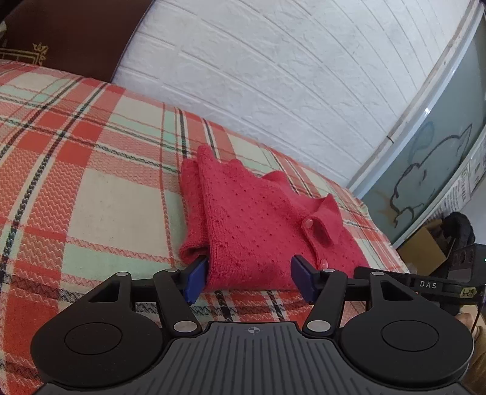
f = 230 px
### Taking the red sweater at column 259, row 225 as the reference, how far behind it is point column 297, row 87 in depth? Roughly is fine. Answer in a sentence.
That's about 29 cm.

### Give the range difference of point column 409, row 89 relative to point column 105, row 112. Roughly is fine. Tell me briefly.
Close to 34 cm.

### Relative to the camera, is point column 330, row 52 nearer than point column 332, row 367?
No

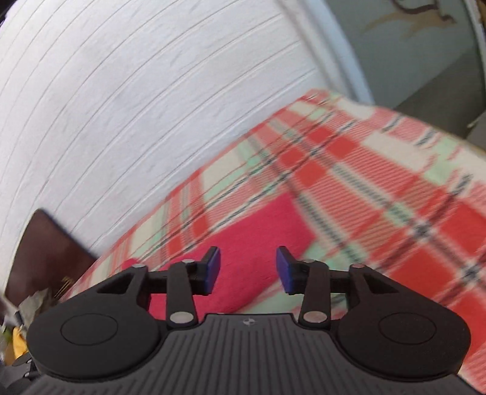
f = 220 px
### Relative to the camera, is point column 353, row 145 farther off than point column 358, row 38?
No

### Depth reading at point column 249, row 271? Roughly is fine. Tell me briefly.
Somewhere near 20 cm.

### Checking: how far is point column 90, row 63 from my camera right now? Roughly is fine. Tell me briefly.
34 cm from the camera.

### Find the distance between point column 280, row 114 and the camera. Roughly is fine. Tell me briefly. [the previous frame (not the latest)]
53 cm.

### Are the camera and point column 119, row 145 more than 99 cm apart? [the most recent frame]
No

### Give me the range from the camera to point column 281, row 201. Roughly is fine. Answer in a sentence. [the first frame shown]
Point column 281, row 201 sits about 25 cm away.

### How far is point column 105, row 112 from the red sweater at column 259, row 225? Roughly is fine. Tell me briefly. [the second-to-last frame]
Just about 25 cm.

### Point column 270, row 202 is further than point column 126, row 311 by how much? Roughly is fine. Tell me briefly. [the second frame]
20 cm farther.

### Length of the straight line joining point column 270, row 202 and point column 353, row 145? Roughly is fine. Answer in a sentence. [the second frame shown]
My estimate is 11 cm.

